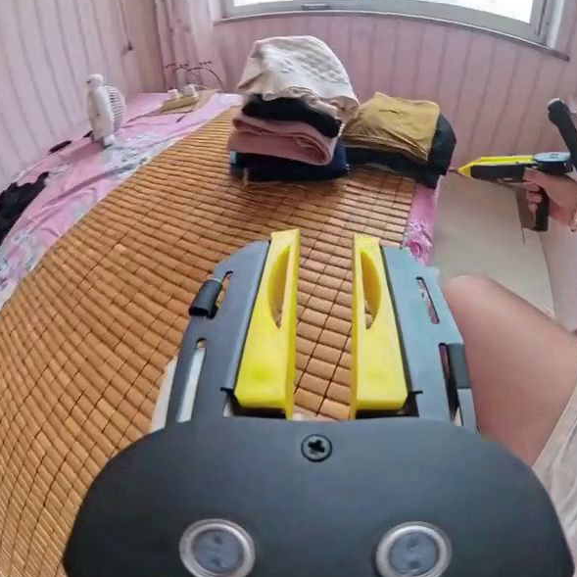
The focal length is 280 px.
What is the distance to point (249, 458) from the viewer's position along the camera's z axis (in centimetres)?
5.3

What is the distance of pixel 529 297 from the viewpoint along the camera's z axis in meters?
1.104

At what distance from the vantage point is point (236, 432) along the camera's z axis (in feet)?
0.187

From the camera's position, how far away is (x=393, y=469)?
0.048m

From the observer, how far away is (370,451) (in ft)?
0.170

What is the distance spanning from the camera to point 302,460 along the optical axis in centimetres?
5.2

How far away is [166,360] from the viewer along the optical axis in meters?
0.488
